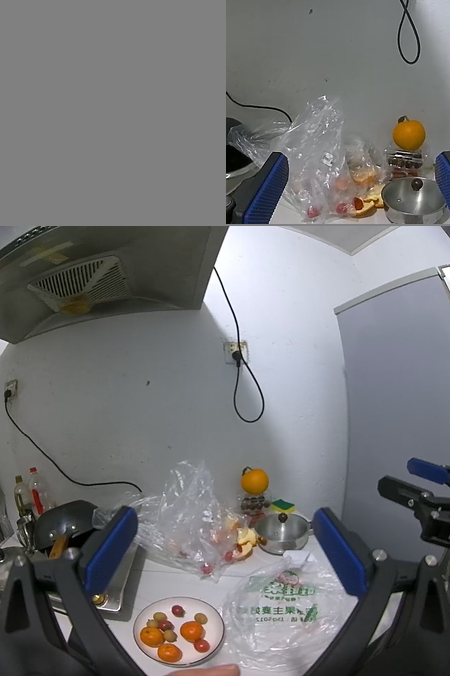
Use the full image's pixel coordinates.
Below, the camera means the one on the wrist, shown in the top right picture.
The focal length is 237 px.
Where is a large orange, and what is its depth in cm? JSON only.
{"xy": [408, 134], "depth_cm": 64.4}
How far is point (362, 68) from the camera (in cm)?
77.1
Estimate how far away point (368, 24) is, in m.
0.747
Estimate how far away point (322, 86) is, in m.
0.802
